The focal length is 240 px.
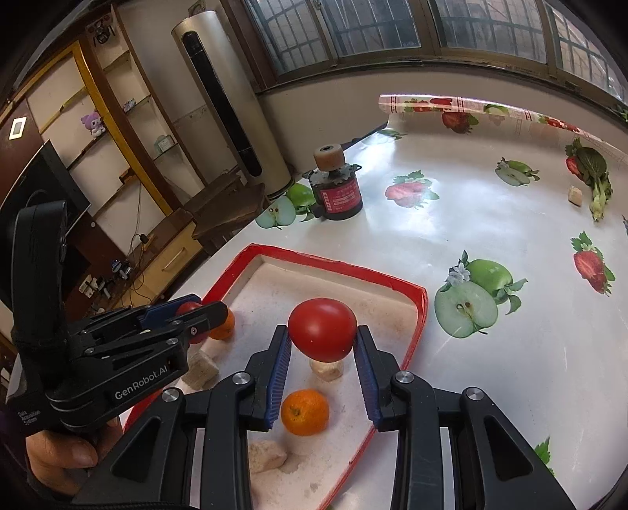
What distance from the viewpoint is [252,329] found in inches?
9.06

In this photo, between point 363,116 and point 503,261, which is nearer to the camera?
point 503,261

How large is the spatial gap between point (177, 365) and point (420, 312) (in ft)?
0.531

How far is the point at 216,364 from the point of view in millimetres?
215

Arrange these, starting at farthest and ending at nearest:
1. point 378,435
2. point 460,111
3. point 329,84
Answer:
point 329,84, point 460,111, point 378,435

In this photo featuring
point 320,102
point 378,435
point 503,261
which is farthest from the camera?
point 320,102

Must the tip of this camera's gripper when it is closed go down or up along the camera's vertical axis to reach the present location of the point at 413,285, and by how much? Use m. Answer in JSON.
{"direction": "up", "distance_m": 0.025}

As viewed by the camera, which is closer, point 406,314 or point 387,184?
point 406,314

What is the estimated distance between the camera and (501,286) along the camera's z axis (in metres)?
0.178

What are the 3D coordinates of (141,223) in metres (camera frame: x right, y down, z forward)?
(-1.466, -0.382, 1.557)

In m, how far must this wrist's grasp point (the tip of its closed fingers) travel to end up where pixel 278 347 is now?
0.038

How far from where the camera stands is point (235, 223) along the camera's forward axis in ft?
3.270

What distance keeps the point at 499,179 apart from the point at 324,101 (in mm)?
1459

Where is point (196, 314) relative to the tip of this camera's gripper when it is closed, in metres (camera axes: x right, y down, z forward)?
(-0.086, -0.006, 0.018)

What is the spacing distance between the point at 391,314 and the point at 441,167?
10.34 inches

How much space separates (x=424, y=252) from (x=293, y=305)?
0.468 feet

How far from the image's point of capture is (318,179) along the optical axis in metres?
0.281

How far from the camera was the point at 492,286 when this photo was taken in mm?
181

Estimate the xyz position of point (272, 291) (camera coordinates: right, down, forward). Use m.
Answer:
(-0.051, 0.023, 0.255)

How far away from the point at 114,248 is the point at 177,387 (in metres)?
1.939

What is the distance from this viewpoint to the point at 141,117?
1173 millimetres

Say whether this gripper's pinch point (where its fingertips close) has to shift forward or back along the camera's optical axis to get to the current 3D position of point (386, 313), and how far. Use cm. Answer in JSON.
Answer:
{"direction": "forward", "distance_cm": 7.1}

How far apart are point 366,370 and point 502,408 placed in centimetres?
13.6

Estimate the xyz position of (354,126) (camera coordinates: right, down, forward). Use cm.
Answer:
(22.1, -93.5, 136.7)

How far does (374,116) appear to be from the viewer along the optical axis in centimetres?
120.8

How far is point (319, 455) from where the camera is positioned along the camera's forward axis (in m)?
0.140

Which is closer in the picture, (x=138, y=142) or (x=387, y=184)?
(x=387, y=184)
